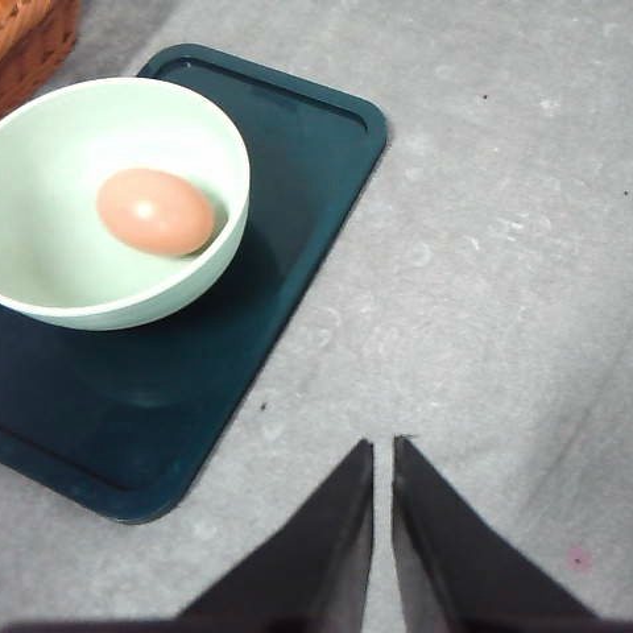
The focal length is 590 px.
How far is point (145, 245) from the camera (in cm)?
29.3
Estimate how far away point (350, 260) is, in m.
0.328
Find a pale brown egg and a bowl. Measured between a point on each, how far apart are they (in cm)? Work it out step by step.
Pale brown egg: at (152, 210), depth ≈ 29.2 cm
Bowl: at (32, 244), depth ≈ 30.0 cm
Offset in the image plane ≈ 6.5 cm
Depth offset = 30.0 − 29.2 = 0.8 cm
Straight-line distance = √(offset in the image plane² + depth offset²) = √(6.5² + 0.8²) = 6.5 cm
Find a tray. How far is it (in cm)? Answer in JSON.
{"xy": [111, 418], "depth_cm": 28.4}
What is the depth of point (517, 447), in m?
0.283
